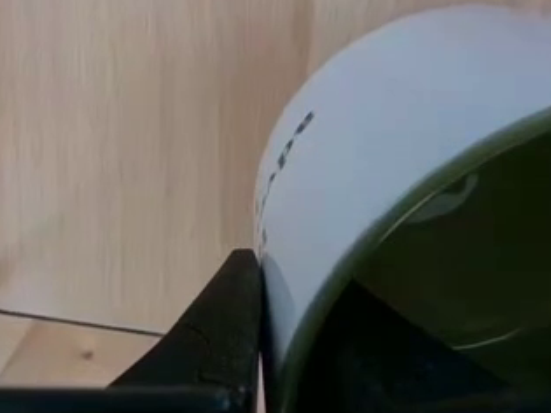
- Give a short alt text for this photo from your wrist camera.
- Close-up of a two-tone mug near gripper
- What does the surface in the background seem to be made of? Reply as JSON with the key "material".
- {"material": "wood"}
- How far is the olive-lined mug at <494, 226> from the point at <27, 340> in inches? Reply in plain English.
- My estimate is 8.4 inches.
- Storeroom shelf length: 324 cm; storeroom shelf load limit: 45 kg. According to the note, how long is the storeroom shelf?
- The storeroom shelf is 324 cm long.
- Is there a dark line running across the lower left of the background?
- Yes, a thin dark line runs across the lower left.
